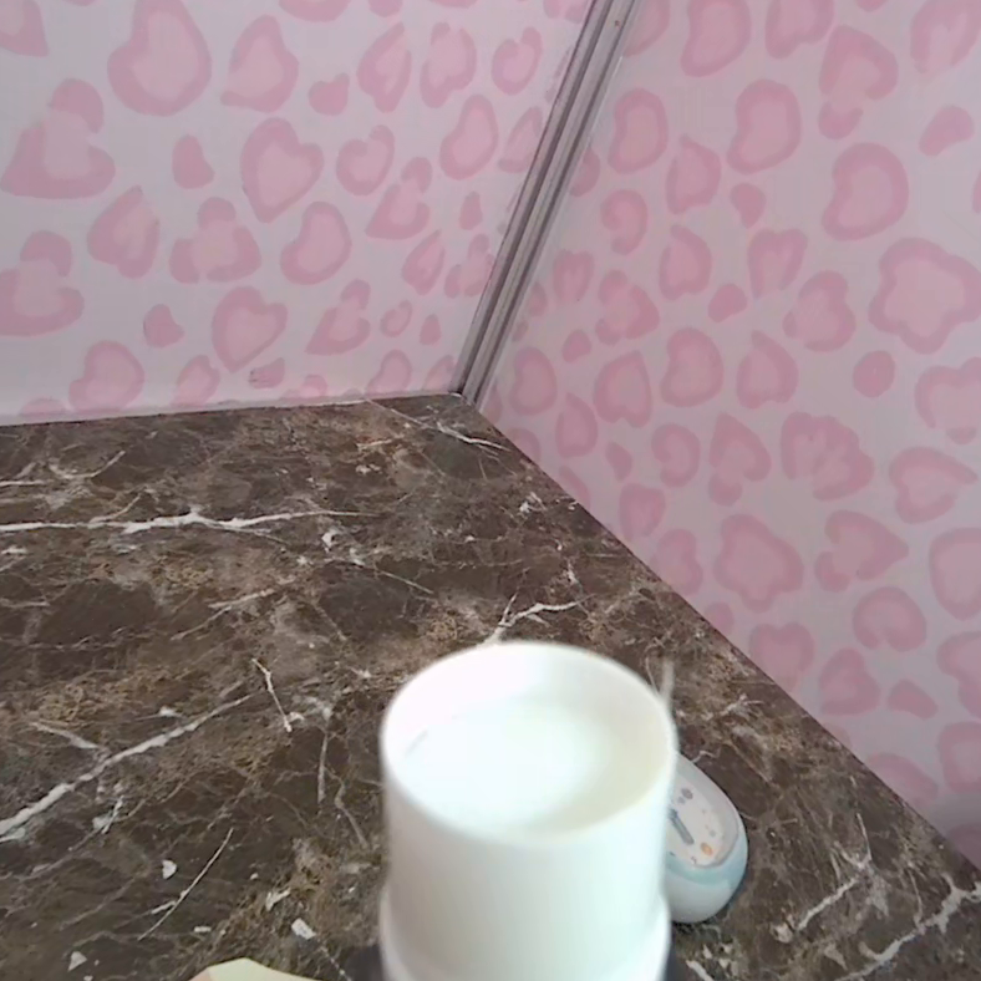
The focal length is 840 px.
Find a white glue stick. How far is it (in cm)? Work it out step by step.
Pixel: (525, 736)
Opposite edges: (381, 951), (666, 953)
Apparent size = sqrt((666 - 381)^2 + (953 - 951)^2) = 285 px
Real size: about 2.3 cm
Depth = focal length * real size / apparent size = 840 * 2.3 / 285 = 6.8 cm
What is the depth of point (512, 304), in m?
0.923
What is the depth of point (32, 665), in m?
0.447
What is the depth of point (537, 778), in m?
0.063
